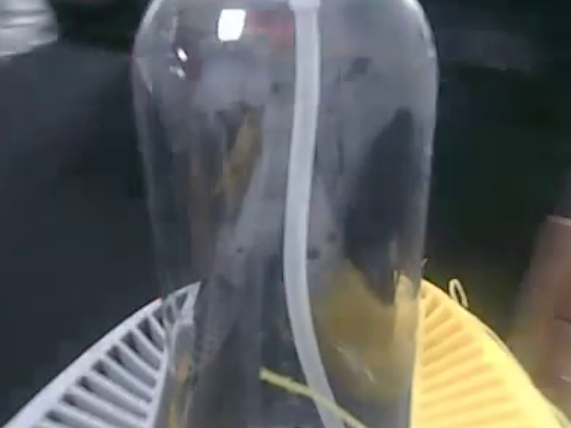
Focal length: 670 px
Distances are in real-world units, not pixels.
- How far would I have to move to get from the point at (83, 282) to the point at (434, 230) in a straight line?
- 0.185 meters
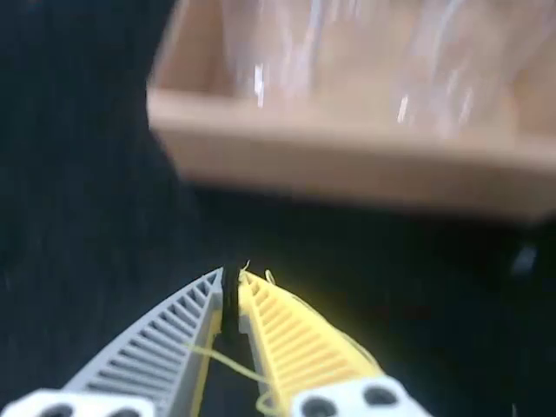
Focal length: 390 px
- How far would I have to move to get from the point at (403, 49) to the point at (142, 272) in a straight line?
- 0.168 meters
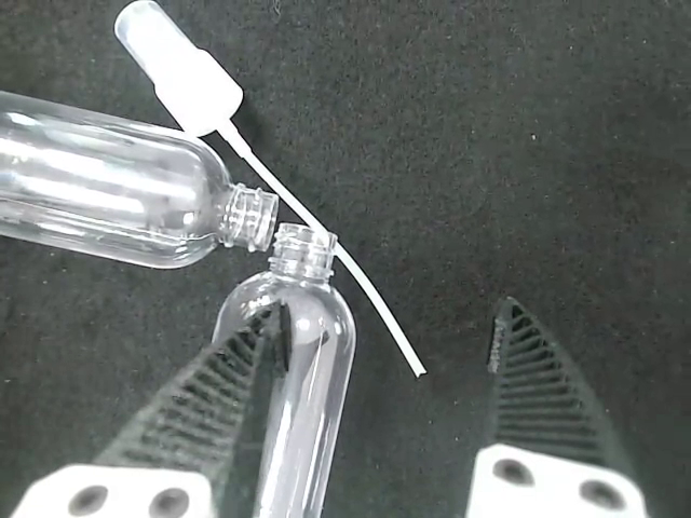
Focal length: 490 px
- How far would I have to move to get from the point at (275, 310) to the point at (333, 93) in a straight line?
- 0.093 meters
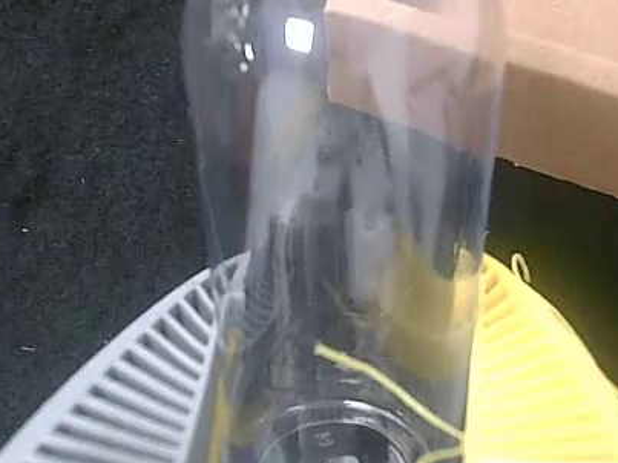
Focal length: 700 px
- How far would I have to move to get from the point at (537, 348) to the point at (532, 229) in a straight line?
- 0.083 meters
